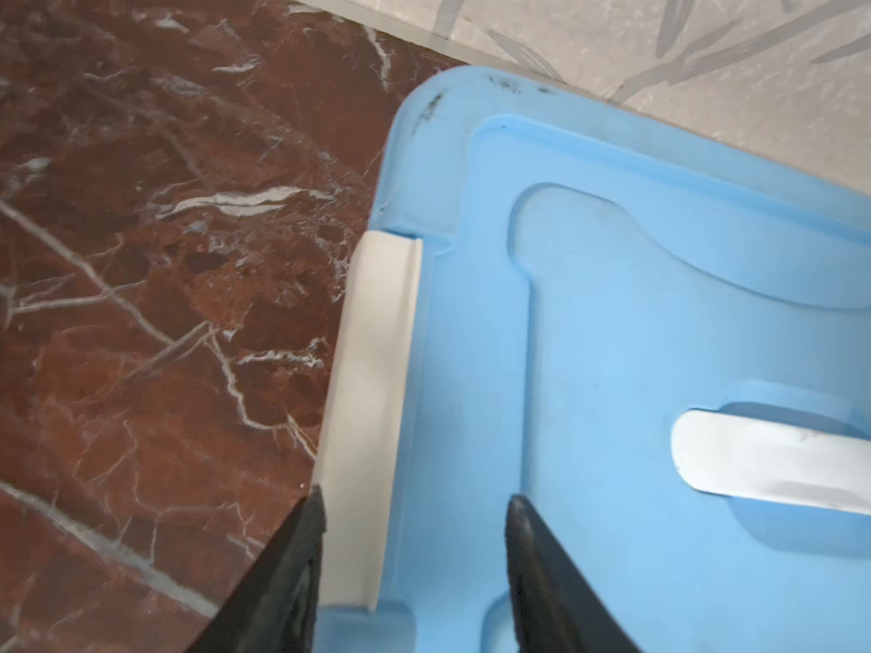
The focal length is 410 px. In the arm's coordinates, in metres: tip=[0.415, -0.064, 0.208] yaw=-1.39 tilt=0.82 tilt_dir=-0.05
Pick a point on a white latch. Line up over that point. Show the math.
White latch: at (374, 396)
Spot straight below the gripper: (394, 511)
Offset right in the picture ≈ -0.006 m
Offset up in the picture ≈ 0.028 m
Picture right, in the arm's axes = (cos(yaw), sin(yaw)) = (cos(-1.39), sin(-1.39)) = (0.180, -0.984)
Picture up, in the arm's axes = (-sin(yaw), cos(yaw)) = (0.984, 0.180)
Move = offset right · picture right + offset up · picture up = -0.006 · (0.180, -0.984) + 0.028 · (0.984, 0.180) = (0.026, 0.011) m
Goal = tip + move = (0.415, -0.064) + (0.026, 0.011) = (0.441, -0.053) m
Distance to move = √(0.026² + 0.011²) = 0.028 m
Already lined up (within 0.02 m)? 0.028 ≥ 0.02, so no
